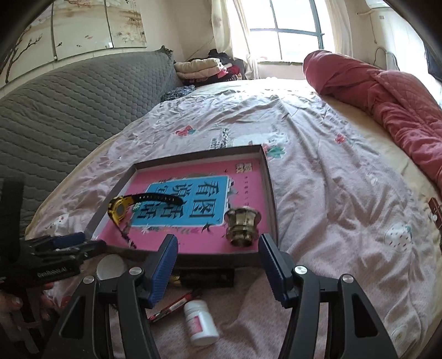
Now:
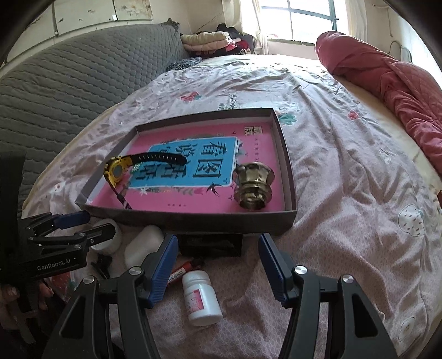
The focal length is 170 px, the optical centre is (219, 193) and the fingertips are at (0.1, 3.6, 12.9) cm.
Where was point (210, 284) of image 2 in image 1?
[208, 311]
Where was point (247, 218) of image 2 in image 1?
[236, 256]
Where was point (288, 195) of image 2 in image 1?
[273, 232]
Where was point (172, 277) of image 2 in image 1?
[174, 306]
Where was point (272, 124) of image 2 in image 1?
[261, 161]
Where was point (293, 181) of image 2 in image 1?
[277, 220]
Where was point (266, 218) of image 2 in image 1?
[253, 255]
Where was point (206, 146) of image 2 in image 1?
[200, 186]
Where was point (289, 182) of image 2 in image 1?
[274, 221]
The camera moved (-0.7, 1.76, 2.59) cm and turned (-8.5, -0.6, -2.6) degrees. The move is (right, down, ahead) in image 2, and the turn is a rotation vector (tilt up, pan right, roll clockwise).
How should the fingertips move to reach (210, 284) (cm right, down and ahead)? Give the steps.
Match in image 1: (208, 311)
Lens distortion: too large to triangulate
Depth by eye ≈ 12.8 cm
Right of the camera ≈ -0.7 cm
Down from the camera ≈ 7.7 cm
Offset = (right, down, depth) - fingertips = (-0.7, 7.7, 12.8) - (0.1, 3.6, 12.9) = (-0.8, 4.1, -0.1) cm
Would closing now pinch that exact spot? no
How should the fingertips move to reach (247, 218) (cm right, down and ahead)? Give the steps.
Match in image 1: (236, 256)
Lens distortion: small
With the camera's turn undone = (236, 256) rotated by (8.5, 0.6, 2.6) degrees = (235, 229)
Shift in x = 235 - 247 = -12 px
Pixels from centre = 235 - 219 = 16 px
Depth = (focal length · move right - pixels from centre · move ahead) / shift = (170 · (-0.7) - 16 · 2.59) / (-12) = (-119 - 41.44) / (-12) = -160.44 / (-12) = 13.4 cm
Right of the camera = (x - centre x) · depth / focal length = (247 - 219) · 13.4 / 170 = 2.2 cm
Down from the camera = (y - centre y) · depth / focal length = (218 - 193) · 13.4 / 170 = 2.0 cm
Offset = (right, down, depth) - fingertips = (2.2, 2.0, 13.4) - (0.1, 3.6, 12.9) = (2.1, -1.6, 0.5) cm
Would closing now pinch that exact spot? maybe
